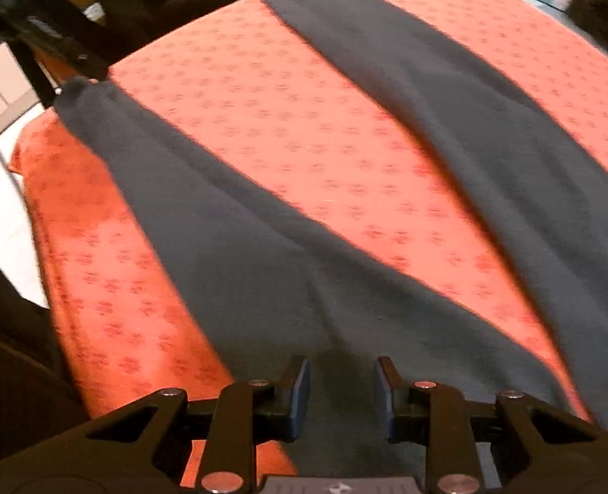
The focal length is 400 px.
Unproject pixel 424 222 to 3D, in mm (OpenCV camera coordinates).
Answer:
(81, -17, 262)

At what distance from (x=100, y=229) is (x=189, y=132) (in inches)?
4.23

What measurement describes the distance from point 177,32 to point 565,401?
49.5 centimetres

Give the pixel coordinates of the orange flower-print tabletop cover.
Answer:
(308, 140)

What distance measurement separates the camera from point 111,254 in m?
0.269

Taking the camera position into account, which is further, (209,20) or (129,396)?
(209,20)

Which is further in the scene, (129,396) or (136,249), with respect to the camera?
(136,249)

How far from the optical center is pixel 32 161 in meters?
0.333

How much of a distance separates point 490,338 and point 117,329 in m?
0.231

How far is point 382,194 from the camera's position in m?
0.275

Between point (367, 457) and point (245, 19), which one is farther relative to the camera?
point (245, 19)

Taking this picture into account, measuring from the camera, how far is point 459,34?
0.351 meters

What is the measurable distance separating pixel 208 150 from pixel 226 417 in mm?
260

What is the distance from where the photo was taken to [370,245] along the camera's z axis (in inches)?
10.09

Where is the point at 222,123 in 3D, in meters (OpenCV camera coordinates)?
(-0.068, -0.102, 0.318)

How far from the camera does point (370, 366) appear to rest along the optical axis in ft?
0.692

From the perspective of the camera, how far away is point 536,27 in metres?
0.356

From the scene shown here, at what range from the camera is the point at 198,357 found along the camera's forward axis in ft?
0.751
